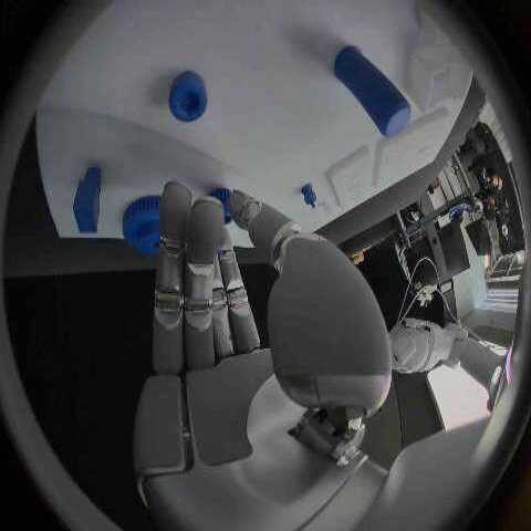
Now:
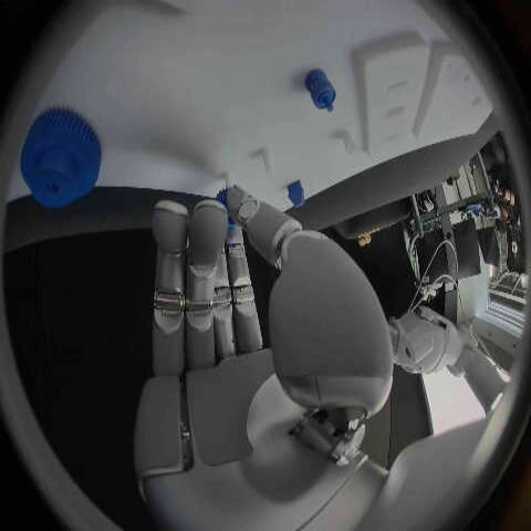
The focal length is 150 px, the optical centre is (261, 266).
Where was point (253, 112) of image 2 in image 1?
[275, 204]
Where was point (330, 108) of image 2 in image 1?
[315, 205]
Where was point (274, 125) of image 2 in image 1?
[285, 207]
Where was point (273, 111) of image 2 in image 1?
[285, 202]
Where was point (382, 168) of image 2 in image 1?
[358, 208]
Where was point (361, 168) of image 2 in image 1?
[341, 213]
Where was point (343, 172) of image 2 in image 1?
[328, 218]
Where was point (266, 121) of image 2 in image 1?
[280, 206]
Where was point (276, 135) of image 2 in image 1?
[285, 211]
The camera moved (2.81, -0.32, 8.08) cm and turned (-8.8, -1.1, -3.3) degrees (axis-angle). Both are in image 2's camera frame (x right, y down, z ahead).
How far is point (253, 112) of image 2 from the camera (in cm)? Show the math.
Same point in image 1: (275, 204)
Lens distortion: too large to triangulate
Estimated depth ≈ 7.5 cm
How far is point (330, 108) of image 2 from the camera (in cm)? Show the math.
Same point in image 1: (315, 205)
Lens distortion: too large to triangulate
Estimated depth ≈ 5.9 cm
